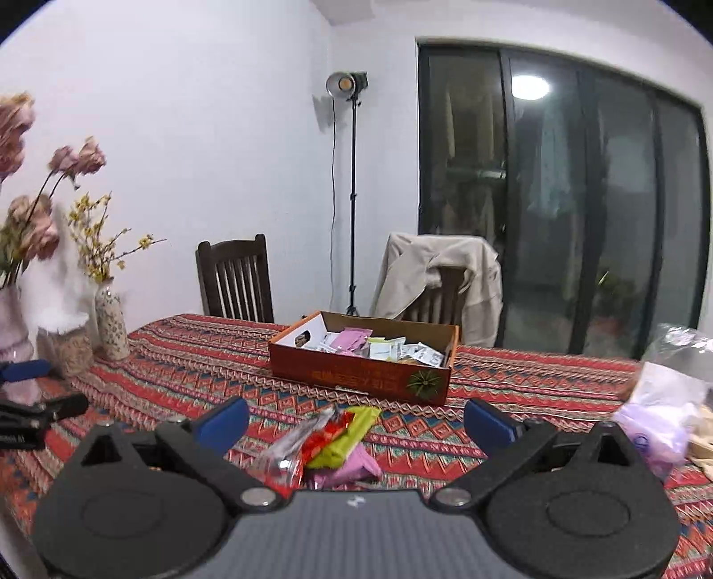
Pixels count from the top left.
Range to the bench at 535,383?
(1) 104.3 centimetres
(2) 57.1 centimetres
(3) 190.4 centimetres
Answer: 2
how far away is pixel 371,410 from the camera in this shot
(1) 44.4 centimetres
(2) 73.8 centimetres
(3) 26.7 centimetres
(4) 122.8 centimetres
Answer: 1
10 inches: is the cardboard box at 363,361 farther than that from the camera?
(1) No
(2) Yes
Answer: 2
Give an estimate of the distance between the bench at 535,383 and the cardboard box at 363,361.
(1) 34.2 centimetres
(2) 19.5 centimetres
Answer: 1
